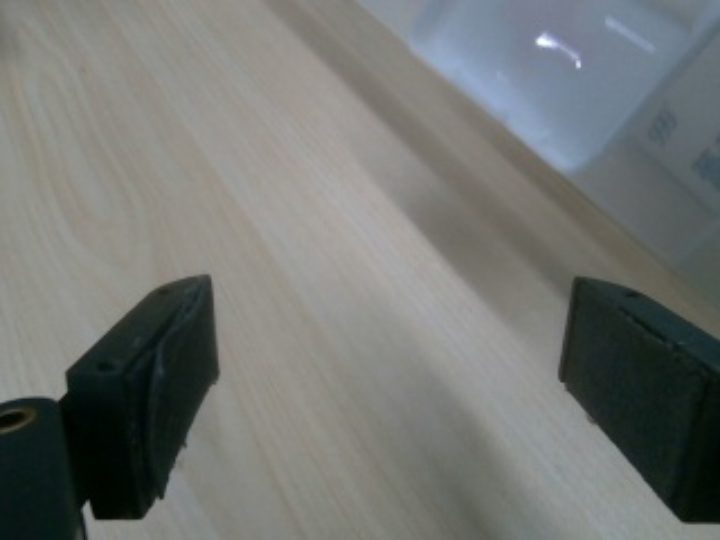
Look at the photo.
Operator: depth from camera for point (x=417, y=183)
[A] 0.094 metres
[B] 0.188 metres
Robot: B
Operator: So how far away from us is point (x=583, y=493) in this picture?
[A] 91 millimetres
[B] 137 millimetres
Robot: B
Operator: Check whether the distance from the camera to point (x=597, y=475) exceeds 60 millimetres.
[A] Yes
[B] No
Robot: A
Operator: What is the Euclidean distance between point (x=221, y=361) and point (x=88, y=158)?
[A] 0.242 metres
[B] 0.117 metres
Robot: B
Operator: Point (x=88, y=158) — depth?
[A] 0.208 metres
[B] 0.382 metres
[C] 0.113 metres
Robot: A
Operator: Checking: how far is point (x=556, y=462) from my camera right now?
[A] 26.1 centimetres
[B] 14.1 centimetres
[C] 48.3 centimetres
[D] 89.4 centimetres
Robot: B
